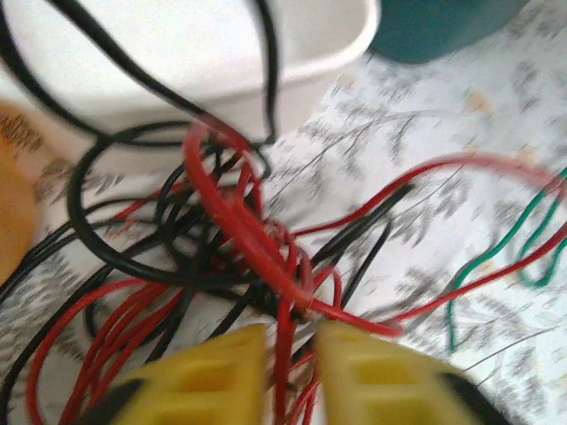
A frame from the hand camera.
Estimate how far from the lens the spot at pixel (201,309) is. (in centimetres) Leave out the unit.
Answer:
15.0
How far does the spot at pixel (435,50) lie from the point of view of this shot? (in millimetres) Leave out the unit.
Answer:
216
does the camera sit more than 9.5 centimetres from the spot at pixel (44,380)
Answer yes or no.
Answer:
yes
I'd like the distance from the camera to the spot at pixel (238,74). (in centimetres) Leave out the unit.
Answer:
19.9
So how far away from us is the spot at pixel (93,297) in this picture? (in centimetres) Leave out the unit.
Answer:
13.7
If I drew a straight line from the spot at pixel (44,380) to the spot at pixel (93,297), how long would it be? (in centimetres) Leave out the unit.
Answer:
3.4
